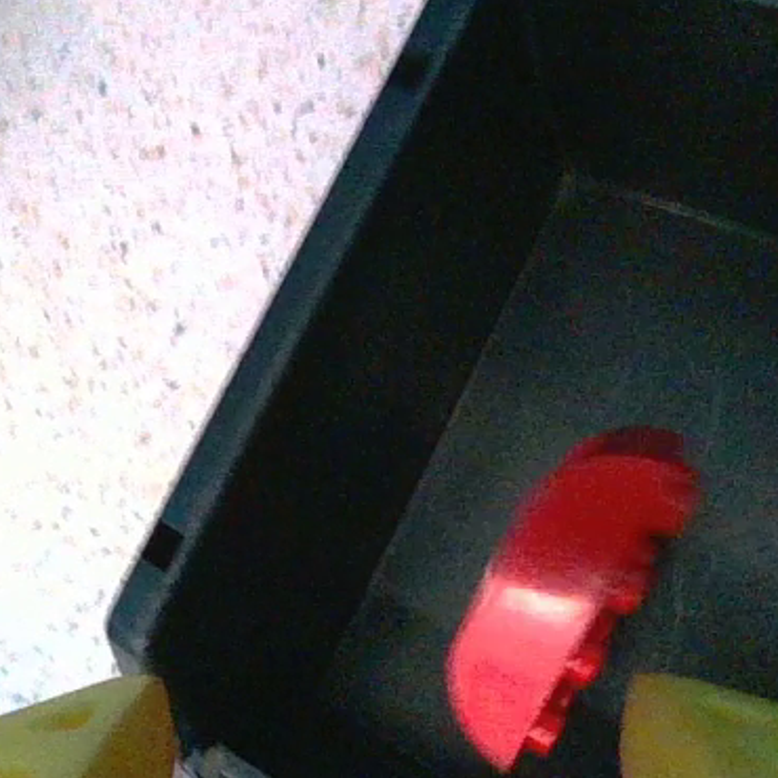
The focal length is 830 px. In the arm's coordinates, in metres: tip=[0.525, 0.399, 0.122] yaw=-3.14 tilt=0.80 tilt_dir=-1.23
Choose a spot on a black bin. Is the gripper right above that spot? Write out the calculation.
Black bin: pixel (709, 192)
Spot straight below the gripper: (494, 696)
Offset right in the picture ~ 0.046 m
Offset up in the picture ~ 0.103 m
Picture right, in the arm's axes = (cos(yaw), sin(yaw)) = (cos(-3.14), sin(-3.14)) = (-1.000, -0.002)
Picture up, in the arm's axes = (-sin(yaw), cos(yaw)) = (0.002, -1.000)
Move = offset right * picture right + offset up * picture up = 0.046 * (-1.000, -0.002) + 0.103 * (0.002, -1.000) = (-0.046, -0.103) m
Goal = tip + move = (0.525, 0.399) + (-0.046, -0.103) = (0.479, 0.296) m
Length of the move = sqrt((-0.046)**2 + (-0.103)**2) = 0.113 m
Lined up (within 0.02 m)? 0.113 >= 0.02, so no
